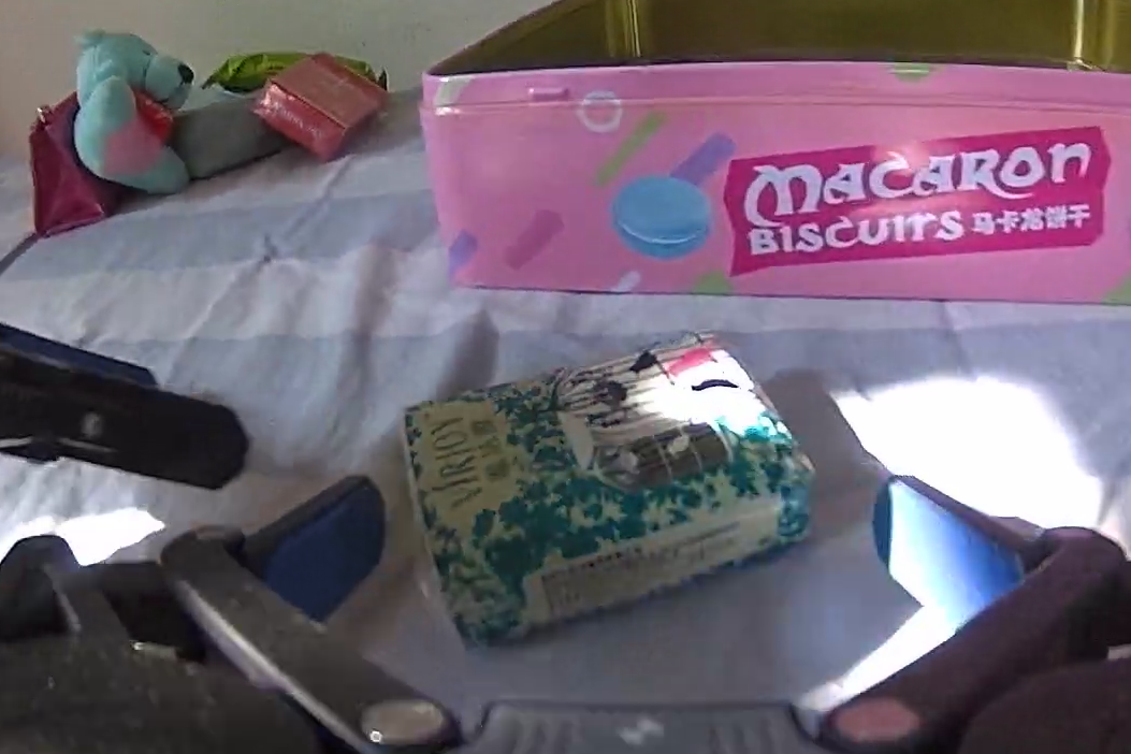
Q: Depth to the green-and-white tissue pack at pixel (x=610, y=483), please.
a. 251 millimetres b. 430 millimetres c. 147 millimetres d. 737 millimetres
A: c.
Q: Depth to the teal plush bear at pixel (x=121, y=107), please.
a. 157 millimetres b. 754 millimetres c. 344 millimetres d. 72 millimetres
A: c.
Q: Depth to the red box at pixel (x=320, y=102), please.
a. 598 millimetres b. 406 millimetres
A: b.
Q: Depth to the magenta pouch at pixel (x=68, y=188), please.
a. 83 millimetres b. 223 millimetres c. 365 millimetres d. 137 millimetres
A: c.
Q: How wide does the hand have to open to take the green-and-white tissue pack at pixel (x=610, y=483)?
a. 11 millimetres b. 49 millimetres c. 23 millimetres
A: b.
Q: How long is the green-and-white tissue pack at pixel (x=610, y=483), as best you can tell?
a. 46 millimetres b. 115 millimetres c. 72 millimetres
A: c.
